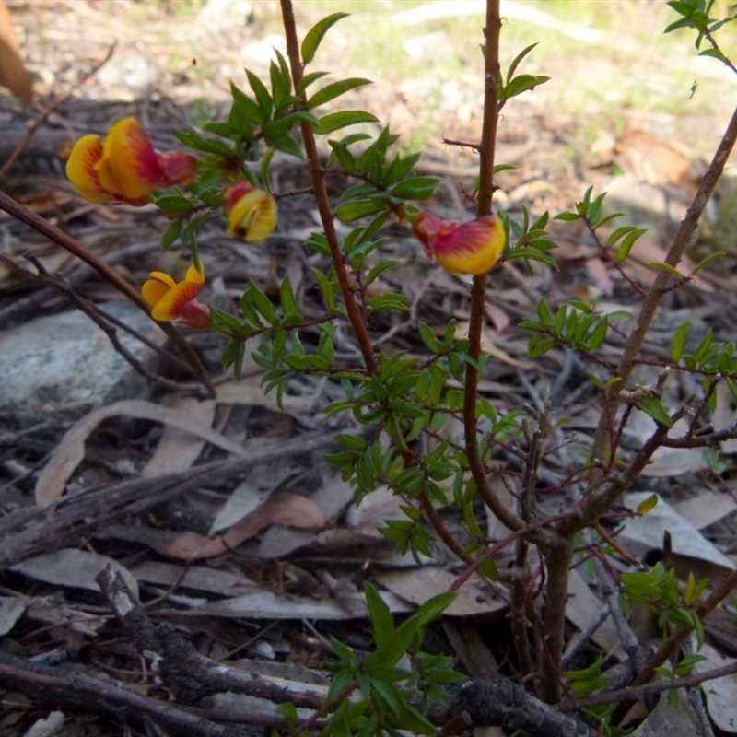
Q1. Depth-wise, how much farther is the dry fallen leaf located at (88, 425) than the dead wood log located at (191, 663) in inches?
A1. Along the optical axis, the dry fallen leaf located at (88, 425) is offset behind the dead wood log located at (191, 663) by 3.1 inches.

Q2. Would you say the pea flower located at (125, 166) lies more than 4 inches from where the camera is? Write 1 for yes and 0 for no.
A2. 1

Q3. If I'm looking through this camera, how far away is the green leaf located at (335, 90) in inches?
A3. The estimated depth of the green leaf located at (335, 90) from the camera is 5.3 inches.

